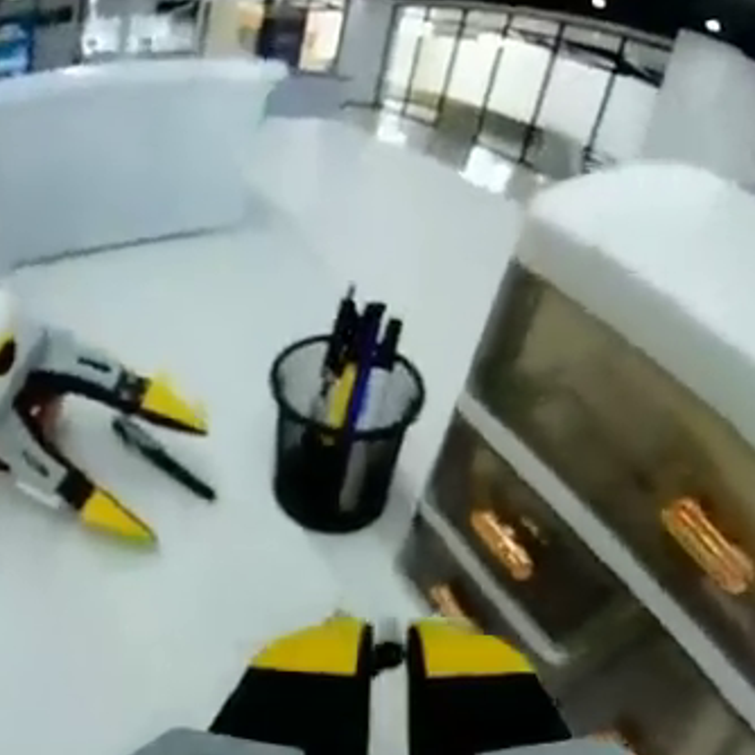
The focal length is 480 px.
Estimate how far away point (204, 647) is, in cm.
22.3
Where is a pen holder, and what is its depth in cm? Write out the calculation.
Position in the image: (333, 471)
Edges: (278, 423), (399, 454)
Span in the image = sqrt((399 - 278)^2 + (454 - 423)^2) = 125 px
Physical span ≈ 7.0 cm
Depth = focal length * physical span / span in the image = 480 * 7.0 / 125 = 26.9 cm
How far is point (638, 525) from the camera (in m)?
0.14
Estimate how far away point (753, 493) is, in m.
0.10
